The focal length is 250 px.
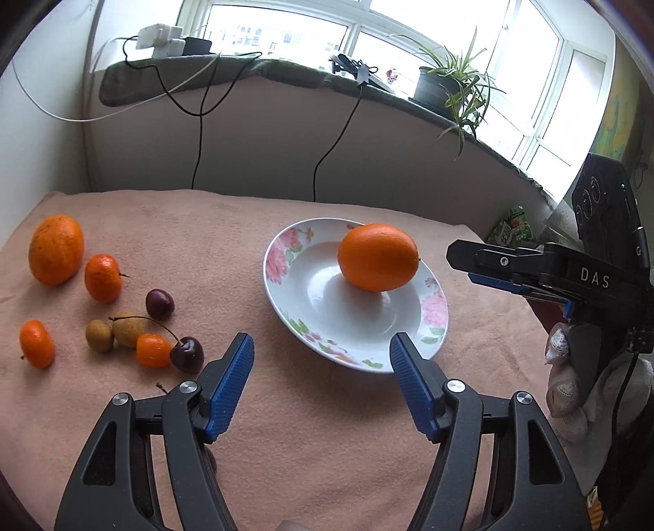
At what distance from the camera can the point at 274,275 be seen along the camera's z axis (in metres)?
0.20

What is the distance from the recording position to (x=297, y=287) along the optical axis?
0.713ft

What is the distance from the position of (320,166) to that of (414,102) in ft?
1.02

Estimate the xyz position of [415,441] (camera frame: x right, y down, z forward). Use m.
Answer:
(0.070, 0.127, 0.147)

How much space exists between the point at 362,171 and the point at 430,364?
470 millimetres

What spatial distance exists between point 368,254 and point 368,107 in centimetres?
34.6

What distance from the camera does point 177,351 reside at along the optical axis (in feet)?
0.45

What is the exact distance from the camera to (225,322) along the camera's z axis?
18.7cm

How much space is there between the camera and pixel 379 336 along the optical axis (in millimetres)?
210

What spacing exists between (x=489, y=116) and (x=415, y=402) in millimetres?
1871

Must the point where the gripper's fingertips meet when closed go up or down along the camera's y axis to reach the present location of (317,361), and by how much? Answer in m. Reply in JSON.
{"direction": "down", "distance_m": 0.034}

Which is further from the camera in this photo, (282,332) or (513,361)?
(513,361)

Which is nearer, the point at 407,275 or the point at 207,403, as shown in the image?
the point at 207,403

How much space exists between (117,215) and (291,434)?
30.4cm

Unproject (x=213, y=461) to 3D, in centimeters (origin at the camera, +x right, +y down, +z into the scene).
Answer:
(-6.5, 11.5, 10.9)

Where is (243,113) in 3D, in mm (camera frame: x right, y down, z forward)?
(-133, -267, 349)

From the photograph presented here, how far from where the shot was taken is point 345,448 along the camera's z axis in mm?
137

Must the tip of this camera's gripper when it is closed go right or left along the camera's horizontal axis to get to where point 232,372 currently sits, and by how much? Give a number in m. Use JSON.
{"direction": "left", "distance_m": 0.034}

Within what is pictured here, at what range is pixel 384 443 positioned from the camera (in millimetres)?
143

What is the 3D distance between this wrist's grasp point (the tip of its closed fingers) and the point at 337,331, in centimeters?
7.3

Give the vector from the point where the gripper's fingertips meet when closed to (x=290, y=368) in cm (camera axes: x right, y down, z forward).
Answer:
(-2.3, 3.6, 4.4)

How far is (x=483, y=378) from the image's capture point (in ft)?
0.67

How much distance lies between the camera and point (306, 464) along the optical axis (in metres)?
0.12

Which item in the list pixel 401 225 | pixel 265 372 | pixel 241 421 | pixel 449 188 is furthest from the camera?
pixel 449 188

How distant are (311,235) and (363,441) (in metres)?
0.20

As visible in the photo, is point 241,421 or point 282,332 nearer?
point 241,421

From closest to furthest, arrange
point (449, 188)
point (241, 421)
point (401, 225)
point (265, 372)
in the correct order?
point (241, 421) < point (265, 372) < point (401, 225) < point (449, 188)
